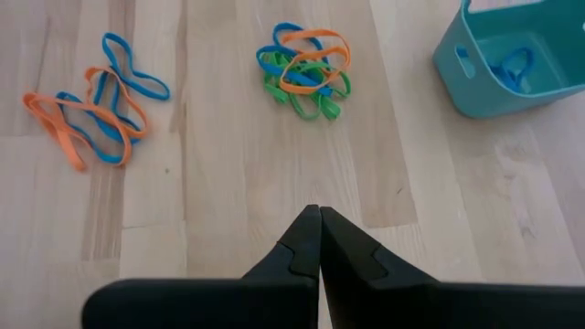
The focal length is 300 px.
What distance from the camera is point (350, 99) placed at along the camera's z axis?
0.276 m

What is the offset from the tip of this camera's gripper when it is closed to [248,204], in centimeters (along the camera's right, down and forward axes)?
(-4.7, 1.2, 12.7)

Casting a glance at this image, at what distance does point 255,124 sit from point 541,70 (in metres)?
0.305

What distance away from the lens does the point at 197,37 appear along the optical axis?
275 millimetres

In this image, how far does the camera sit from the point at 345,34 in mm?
297

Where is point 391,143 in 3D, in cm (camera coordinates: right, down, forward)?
(8.8, -2.1, 26.8)

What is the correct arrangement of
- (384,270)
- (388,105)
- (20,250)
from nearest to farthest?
(384,270)
(20,250)
(388,105)

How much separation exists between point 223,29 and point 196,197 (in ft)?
0.533

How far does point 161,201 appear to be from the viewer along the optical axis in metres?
0.229

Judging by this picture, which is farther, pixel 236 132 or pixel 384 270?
pixel 236 132

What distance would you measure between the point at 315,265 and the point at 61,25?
326 millimetres

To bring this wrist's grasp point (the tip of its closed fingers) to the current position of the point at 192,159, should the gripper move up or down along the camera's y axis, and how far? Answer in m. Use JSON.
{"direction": "up", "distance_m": 0.024}

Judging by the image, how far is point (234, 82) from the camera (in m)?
0.266

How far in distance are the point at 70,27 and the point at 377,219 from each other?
1.040ft

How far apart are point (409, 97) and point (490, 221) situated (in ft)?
0.435

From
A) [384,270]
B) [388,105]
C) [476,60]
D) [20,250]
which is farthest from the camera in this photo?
[388,105]

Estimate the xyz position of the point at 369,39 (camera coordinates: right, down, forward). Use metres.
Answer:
(0.077, -0.128, 0.298)

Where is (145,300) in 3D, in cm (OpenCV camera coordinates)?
(-1.8, 1.6, 3.5)

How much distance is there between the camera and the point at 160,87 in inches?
10.09

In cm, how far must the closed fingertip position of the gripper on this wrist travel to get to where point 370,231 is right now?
14.6

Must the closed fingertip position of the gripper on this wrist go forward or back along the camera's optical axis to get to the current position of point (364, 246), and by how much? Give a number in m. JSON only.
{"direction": "back", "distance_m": 0.036}

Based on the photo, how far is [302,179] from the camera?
24.8 centimetres

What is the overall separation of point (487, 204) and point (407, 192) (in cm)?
7.5

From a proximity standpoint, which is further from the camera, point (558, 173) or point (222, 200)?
point (558, 173)

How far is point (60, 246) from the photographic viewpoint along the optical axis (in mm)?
211

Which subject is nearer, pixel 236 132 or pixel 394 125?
pixel 236 132

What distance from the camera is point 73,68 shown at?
0.252 m
